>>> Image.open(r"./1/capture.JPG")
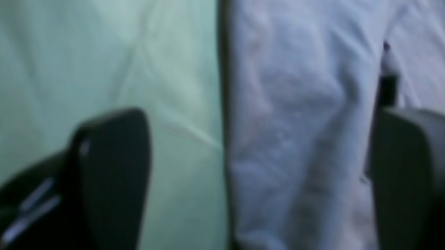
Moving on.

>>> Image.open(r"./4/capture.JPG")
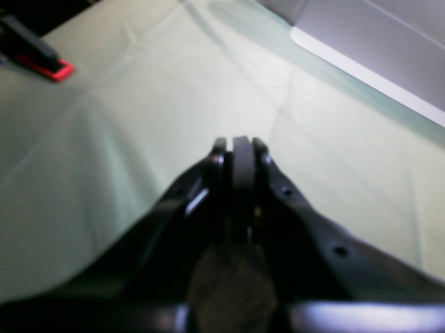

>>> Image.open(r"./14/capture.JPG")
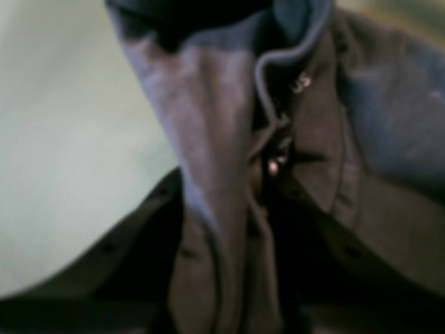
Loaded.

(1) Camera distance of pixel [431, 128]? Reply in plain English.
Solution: Estimated at 4.4 inches.
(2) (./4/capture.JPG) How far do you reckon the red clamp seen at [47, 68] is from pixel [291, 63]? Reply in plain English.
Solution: 14.6 inches or so.
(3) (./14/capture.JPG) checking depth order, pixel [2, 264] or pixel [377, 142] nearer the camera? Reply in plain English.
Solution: Pixel [377, 142] is in front.
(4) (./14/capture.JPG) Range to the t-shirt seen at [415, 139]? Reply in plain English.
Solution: I'd say 4.4 inches.
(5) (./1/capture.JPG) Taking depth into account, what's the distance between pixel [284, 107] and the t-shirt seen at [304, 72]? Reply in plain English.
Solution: roughly 1.4 inches
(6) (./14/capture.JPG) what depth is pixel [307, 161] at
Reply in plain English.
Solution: Maybe 4.7 inches.
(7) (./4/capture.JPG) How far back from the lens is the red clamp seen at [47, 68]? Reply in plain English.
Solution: It's roughly 11.9 inches from the lens.
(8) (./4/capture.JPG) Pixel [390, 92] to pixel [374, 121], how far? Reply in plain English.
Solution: About 4.8 inches apart.
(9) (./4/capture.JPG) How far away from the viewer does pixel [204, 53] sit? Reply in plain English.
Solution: I'd estimate 16.0 inches.
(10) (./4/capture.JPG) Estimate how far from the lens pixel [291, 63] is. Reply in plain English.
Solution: Looks like 17.9 inches.
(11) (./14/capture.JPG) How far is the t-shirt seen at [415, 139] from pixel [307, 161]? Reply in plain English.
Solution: About 1.9 inches.
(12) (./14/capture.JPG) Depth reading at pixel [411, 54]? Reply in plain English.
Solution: Estimated at 4.5 inches.
